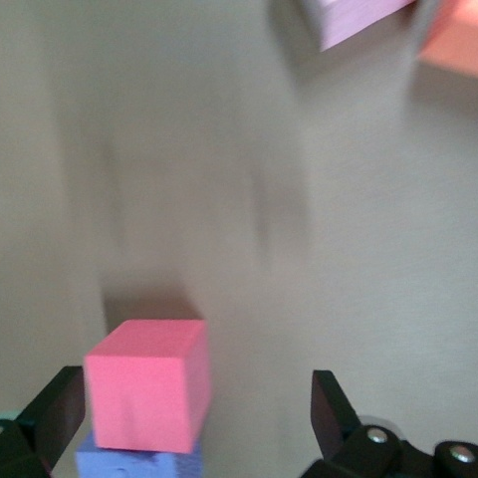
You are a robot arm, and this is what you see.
Should the hand be moved left or right to match up with the pink block seen at x=147, y=380?
Left.
How distant is the purple block seen at x=97, y=462 from the gripper fingertips?
Roughly 4.7 inches.
How far ahead of the fingertips, in the direction they point, is the pink block seen at x=147, y=380?
Roughly 2.0 inches.
